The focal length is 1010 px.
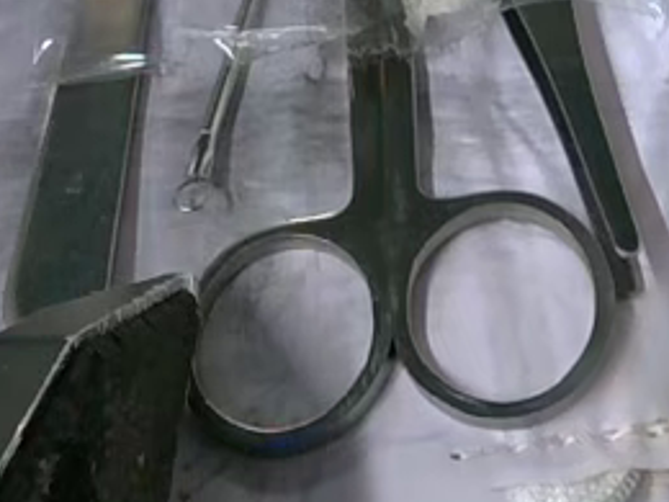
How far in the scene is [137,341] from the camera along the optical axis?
84mm

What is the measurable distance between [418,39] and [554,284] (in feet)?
0.121

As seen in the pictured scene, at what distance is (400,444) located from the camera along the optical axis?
0.301 ft

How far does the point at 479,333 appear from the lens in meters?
0.096

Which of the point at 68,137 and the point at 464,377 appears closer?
the point at 464,377

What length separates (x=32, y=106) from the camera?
119 millimetres

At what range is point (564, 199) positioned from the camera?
103 mm

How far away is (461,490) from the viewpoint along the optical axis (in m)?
0.088

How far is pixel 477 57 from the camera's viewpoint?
11.6 centimetres

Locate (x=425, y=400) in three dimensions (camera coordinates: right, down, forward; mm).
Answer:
(9, 14, 94)

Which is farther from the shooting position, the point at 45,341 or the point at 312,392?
the point at 312,392

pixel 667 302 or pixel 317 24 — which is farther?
pixel 317 24

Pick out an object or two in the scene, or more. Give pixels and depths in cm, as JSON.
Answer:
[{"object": "instruments", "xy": [554, 42], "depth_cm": 11.5}]

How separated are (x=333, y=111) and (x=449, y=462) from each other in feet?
0.142

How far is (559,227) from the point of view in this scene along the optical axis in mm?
101

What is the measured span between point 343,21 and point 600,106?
0.109 ft

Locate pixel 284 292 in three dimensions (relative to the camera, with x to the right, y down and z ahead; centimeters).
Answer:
(-0.5, 0.4, 10.3)

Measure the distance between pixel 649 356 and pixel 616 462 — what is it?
0.011m
